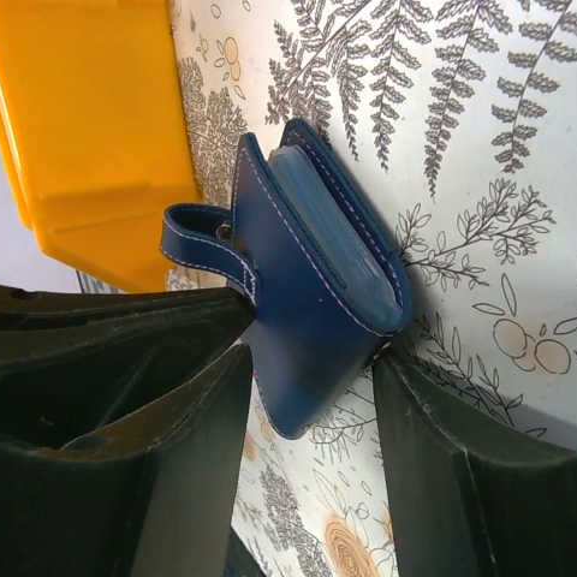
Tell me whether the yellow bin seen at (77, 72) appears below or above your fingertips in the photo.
Above.
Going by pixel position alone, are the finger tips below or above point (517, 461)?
Above.
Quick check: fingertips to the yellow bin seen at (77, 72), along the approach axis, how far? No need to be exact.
12 centimetres.
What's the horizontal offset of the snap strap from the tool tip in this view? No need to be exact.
4 centimetres left.
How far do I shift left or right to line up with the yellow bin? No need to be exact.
10 centimetres left.
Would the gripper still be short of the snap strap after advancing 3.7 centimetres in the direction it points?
Yes.
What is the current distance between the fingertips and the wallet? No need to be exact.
4 centimetres.
